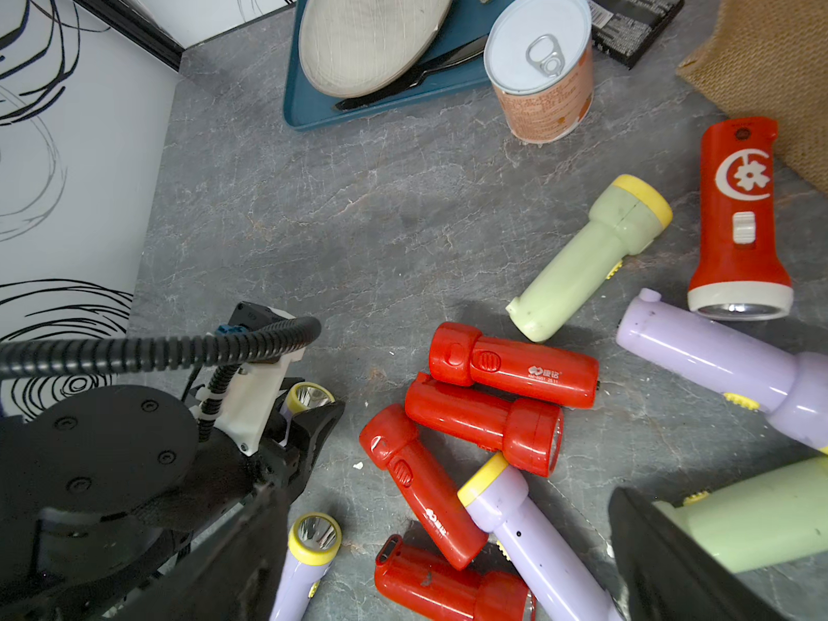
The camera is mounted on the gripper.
What is the distance that the fingertips are from the lilac flashlight at pixel column 572, row 598?
1. 182mm 2. 358mm
1. 182mm
Going 200mm along the direction the fingers point: short of the blue tray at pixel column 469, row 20 still?
1. Yes 2. No
1. Yes
lateral/vertical alignment correction for the blue tray
1. right by 15mm; up by 172mm 2. right by 15mm; down by 172mm
1. right by 15mm; up by 172mm
